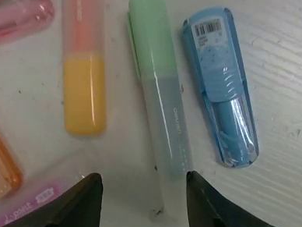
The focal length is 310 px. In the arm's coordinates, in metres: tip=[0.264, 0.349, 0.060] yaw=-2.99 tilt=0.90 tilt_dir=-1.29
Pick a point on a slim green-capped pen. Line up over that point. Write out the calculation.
Slim green-capped pen: pixel (161, 99)
Going straight down, the gripper lands at: (154, 173)
Error right in the picture ≈ 0.006 m
Error up in the picture ≈ 0.041 m
Picture right, in the arm's axes = (cos(yaw), sin(yaw)) = (cos(-2.99), sin(-2.99)) = (-0.989, -0.151)
Picture up, in the arm's axes = (-sin(yaw), cos(yaw)) = (0.151, -0.989)
Move = error right × picture right + error up × picture up = 0.006 × (-0.989, -0.151) + 0.041 × (0.151, -0.989) = (0.000, -0.041) m
Goal = tip + move = (0.264, 0.349) + (0.000, -0.041) = (0.264, 0.308) m
Length of the move = √(0.000² + (-0.041)²) = 0.041 m
Lined up to begin with (within 0.02 m)? 0.041 ≥ 0.02, so no
